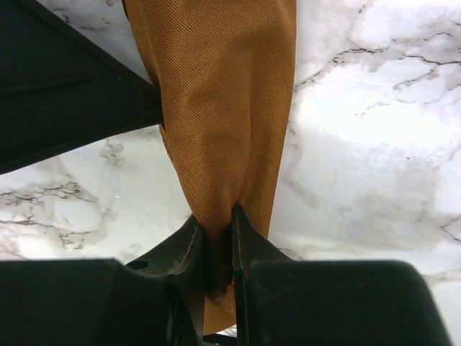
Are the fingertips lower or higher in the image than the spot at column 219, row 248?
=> In the image, the fingertips appear higher than the spot at column 219, row 248.
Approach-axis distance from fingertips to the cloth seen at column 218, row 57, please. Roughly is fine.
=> 15 mm more.
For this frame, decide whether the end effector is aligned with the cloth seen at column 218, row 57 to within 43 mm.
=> No.
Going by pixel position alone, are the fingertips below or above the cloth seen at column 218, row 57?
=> In the image, the fingertips are below the cloth seen at column 218, row 57.
